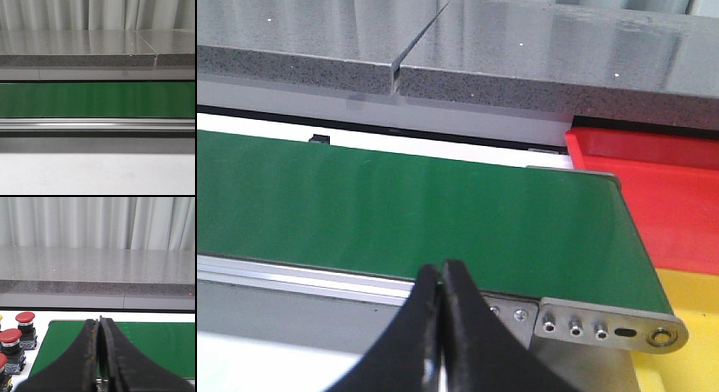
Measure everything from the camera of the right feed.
**Question:** How long is a straight line from the fingertips to the yellow plastic tray seen at (683, 293) in cm? Number only.
**Answer:** 28.5

**Question:** Left or right of the claw is the red plastic tray seen at (650, 199)?
**Answer:** right

**Question:** Would moving the gripper 70 cm in its pointing direction leave it still before the red plastic tray seen at (650, 199)? (Y/N)
**Answer:** N

